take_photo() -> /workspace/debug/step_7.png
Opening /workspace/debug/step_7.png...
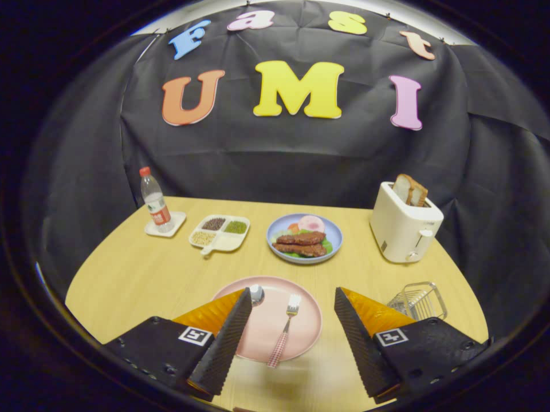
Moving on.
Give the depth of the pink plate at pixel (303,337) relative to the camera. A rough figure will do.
About 0.23 meters.
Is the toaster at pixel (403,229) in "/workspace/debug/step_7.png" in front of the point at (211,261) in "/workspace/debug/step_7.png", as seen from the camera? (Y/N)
Y.
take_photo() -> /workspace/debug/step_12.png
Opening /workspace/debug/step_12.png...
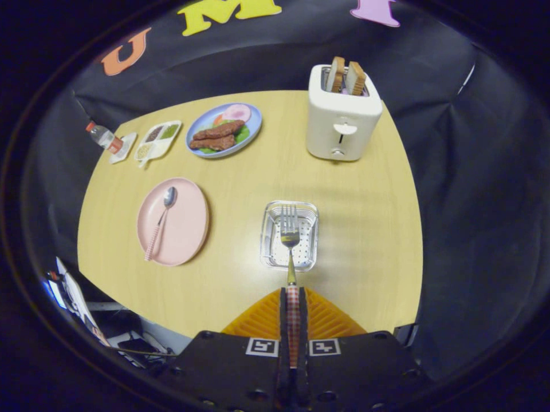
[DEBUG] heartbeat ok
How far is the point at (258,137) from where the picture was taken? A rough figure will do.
About 0.43 meters.
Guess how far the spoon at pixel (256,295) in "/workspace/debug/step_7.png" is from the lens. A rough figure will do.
About 0.32 meters.
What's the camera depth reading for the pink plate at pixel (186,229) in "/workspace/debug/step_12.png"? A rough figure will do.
About 0.36 meters.
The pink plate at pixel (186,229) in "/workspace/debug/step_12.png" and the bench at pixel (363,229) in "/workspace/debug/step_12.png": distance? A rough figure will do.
About 0.37 meters.
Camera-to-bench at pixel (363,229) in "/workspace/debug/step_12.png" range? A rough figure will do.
About 0.33 meters.
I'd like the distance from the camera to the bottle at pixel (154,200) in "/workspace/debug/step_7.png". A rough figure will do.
About 0.45 meters.
